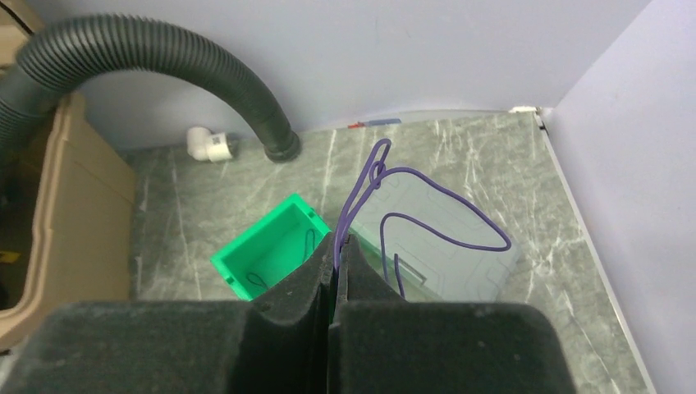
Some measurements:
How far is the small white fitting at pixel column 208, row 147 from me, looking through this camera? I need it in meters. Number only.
0.487
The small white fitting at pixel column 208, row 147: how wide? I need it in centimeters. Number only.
4.0
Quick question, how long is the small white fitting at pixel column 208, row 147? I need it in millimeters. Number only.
60
